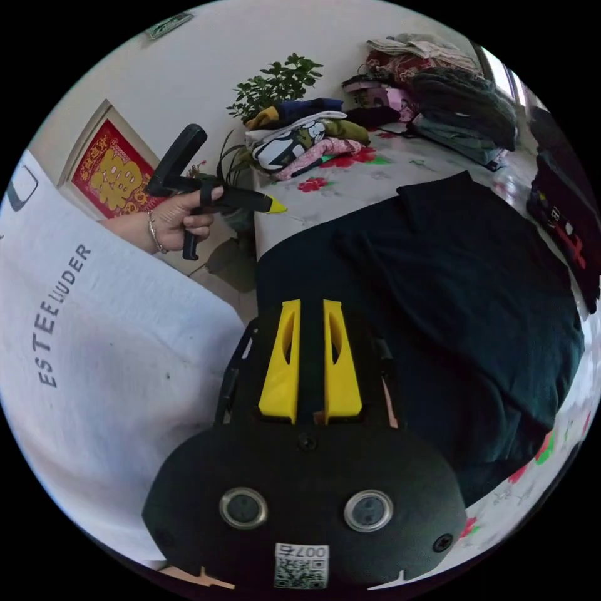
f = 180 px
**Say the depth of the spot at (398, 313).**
22.8 centimetres

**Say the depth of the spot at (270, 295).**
32.1 centimetres

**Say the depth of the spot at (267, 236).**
41.2 centimetres

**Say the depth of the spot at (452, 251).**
22.5 centimetres

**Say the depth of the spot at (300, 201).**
43.0 centimetres

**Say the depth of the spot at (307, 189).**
44.8 centimetres

